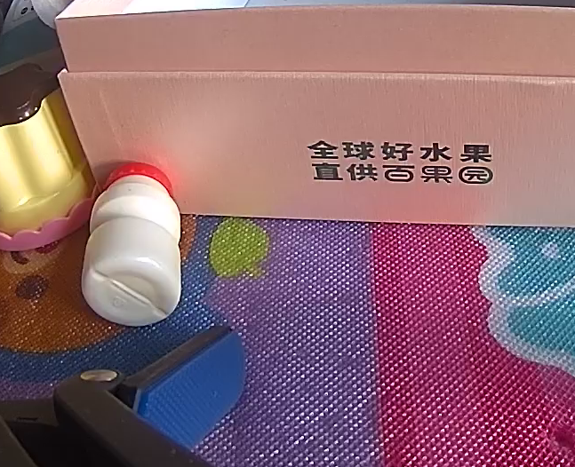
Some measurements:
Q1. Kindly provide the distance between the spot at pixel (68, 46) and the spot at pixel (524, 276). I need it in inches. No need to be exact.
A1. Around 6 inches.

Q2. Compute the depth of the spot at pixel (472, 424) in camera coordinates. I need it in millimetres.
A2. It's about 141 millimetres away.

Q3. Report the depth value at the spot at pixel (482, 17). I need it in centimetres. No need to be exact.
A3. Looks like 14 centimetres.

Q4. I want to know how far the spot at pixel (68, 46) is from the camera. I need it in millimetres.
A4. The spot at pixel (68, 46) sits about 177 millimetres away.

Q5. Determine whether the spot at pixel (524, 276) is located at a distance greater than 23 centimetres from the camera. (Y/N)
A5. N.

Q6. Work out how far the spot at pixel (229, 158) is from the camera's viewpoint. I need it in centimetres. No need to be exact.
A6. Roughly 19 centimetres from the viewpoint.

